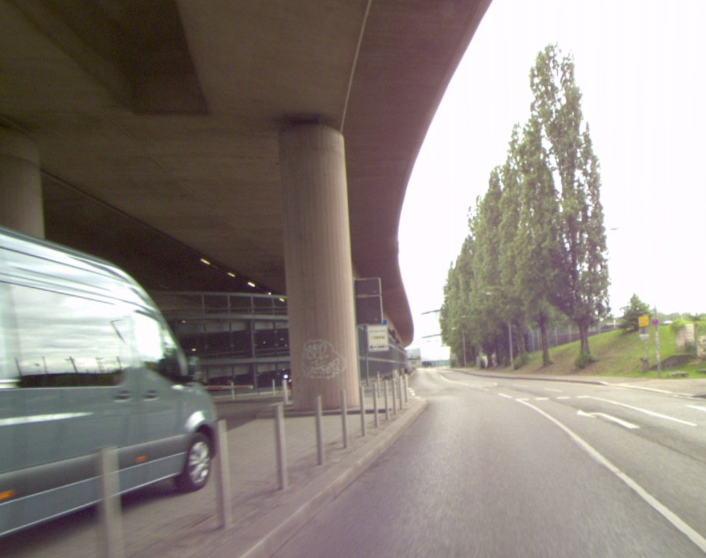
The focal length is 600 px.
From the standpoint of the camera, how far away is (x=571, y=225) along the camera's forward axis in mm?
43493

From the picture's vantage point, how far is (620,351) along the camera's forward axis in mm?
41428

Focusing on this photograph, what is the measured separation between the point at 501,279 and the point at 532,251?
2023 centimetres

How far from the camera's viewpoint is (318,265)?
18666 mm

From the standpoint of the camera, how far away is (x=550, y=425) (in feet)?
44.8

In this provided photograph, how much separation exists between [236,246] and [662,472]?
3290 centimetres

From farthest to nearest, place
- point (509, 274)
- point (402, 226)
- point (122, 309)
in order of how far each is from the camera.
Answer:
point (509, 274) → point (402, 226) → point (122, 309)

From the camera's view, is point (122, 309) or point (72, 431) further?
point (122, 309)

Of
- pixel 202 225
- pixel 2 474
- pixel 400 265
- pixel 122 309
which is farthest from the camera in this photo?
pixel 400 265

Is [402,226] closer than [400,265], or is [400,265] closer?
[402,226]

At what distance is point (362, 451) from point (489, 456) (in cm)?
211

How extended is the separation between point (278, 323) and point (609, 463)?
3196cm

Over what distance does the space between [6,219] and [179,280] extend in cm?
3862

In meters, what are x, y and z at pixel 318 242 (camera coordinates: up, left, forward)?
(1.03, 0.74, 18.73)

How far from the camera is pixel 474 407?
19.2 m

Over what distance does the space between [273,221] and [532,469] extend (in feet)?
82.8

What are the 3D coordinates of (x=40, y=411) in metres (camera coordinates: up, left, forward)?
(-1.05, 2.27, 5.19)

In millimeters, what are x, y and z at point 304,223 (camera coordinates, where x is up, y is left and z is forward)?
(1553, 1129, 18871)

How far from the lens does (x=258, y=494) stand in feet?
25.2

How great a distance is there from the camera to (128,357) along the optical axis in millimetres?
6499

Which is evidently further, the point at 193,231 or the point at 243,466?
the point at 193,231

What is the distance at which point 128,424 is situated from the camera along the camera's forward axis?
20.6 ft

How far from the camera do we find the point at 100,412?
5.87 m
